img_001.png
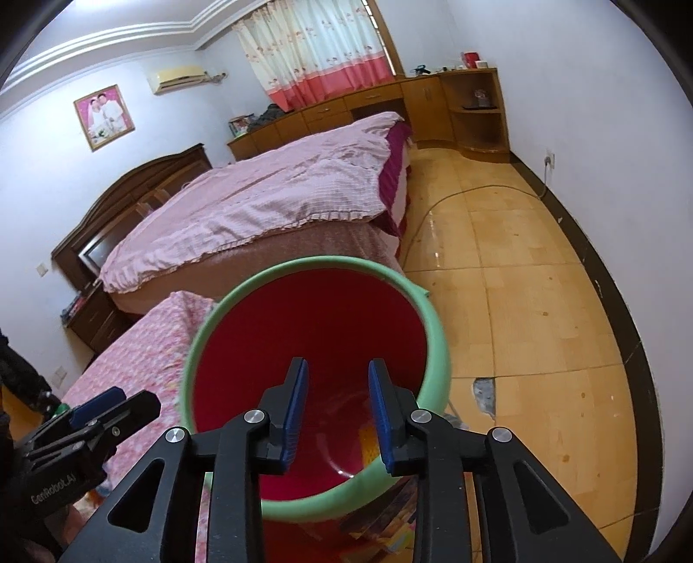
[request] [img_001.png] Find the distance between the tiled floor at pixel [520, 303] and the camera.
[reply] 0.80 metres
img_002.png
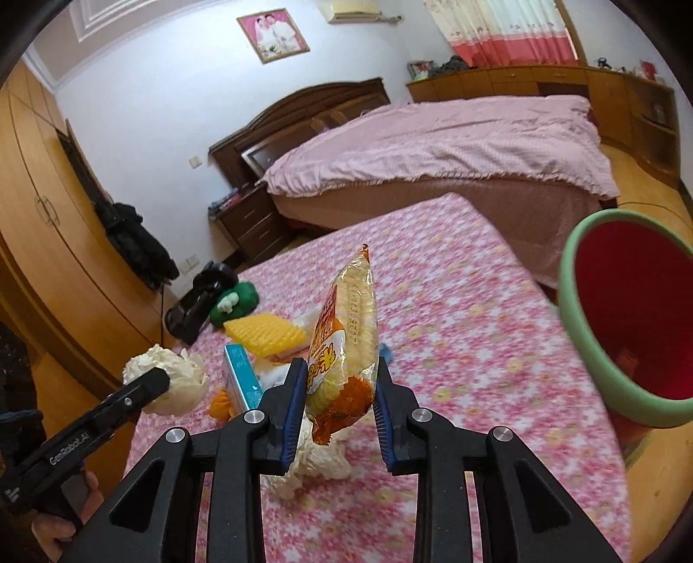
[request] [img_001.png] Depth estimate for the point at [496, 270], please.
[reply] 0.95 metres
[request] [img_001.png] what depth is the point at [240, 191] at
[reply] 1.20 metres
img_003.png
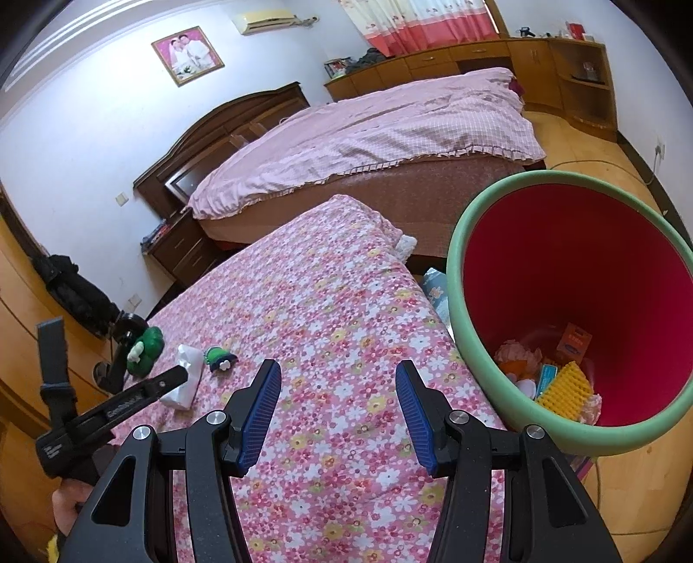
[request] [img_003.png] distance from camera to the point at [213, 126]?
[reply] 1.81 metres
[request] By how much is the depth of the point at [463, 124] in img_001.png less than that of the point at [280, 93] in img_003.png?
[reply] 0.42 metres
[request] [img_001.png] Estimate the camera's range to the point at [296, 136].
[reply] 2.67 metres
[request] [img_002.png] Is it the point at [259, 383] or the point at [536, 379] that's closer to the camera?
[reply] The point at [536, 379]
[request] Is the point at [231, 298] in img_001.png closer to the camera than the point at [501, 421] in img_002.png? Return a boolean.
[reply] False
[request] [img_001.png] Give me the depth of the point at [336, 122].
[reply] 2.46 metres
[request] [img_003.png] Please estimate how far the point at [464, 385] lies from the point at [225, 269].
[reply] 0.38 metres
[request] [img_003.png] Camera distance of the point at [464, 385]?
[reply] 0.14 metres
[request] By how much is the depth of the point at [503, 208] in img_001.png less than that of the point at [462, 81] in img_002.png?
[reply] 0.79 metres
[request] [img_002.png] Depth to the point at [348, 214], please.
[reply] 1.27 metres
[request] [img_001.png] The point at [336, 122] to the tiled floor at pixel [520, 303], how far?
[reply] 2.62 metres
